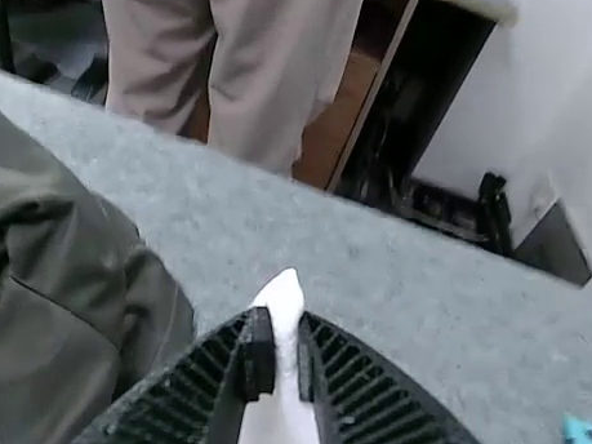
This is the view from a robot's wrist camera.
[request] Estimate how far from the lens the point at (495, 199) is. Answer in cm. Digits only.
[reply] 160.1
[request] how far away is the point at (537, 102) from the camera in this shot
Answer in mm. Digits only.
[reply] 1440
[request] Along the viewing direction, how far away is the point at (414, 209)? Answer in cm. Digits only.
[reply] 158.2
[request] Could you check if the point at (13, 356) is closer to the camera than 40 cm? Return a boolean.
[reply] True
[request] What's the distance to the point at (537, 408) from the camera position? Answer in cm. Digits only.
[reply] 40.3
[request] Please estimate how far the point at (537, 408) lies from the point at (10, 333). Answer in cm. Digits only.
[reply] 33.3
